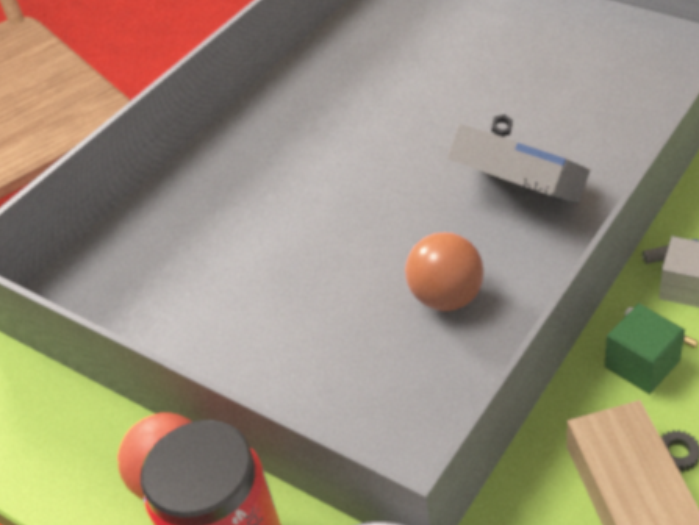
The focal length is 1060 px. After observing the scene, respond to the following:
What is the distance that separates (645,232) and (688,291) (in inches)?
3.10

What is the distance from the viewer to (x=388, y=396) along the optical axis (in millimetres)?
724

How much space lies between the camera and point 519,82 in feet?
3.10

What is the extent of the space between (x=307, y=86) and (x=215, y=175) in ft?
0.45

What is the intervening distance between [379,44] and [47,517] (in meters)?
0.54

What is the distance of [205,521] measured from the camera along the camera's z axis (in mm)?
560

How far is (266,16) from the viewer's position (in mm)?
971

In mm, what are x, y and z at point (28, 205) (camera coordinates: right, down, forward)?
(-240, -43, 814)

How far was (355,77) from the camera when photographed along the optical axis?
3.213 ft

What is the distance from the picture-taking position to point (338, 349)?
0.76 metres

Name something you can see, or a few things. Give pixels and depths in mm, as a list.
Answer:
- cube [688, 272]: 725 mm
- ball [444, 271]: 731 mm
- block [638, 496]: 616 mm

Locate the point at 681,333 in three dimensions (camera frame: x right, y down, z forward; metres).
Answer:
(0.220, 0.047, 0.687)

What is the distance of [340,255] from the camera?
0.82 m

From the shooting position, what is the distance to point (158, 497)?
0.56 metres
